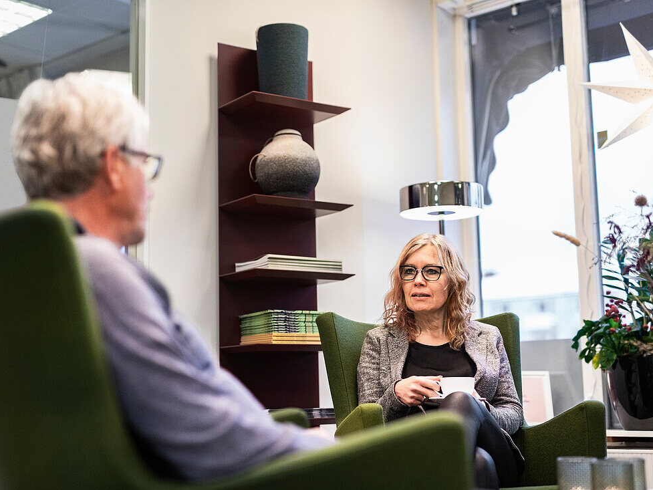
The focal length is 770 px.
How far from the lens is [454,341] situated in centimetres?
287

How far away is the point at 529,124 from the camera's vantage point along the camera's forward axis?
463 cm

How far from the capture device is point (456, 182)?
3.88 meters

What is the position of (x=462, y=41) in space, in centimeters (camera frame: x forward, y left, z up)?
(500, -88, 132)

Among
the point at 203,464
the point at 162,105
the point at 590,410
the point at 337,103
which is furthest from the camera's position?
the point at 337,103

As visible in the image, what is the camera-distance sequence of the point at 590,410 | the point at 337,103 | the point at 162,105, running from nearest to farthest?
the point at 590,410 → the point at 162,105 → the point at 337,103

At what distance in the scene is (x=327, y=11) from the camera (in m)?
4.26

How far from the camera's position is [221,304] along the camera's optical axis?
141 inches

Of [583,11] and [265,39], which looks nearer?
[265,39]

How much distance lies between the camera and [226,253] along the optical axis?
3.63m

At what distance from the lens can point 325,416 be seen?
135 inches

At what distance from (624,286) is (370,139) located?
5.15ft

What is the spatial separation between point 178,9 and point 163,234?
1083 mm

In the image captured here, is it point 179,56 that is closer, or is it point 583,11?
point 179,56

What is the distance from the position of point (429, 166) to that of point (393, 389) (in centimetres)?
232

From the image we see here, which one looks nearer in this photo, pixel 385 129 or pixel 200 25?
pixel 200 25

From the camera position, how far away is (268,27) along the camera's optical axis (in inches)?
143

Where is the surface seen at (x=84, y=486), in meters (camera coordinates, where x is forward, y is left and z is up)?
(0.98, 0.31, -0.31)

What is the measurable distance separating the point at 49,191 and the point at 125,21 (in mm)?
2596

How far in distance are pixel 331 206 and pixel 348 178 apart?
1.80ft

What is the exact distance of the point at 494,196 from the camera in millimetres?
4743

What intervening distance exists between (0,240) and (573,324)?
12.6 feet

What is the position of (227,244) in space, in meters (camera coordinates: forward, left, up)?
(3.64, 0.47, 0.00)
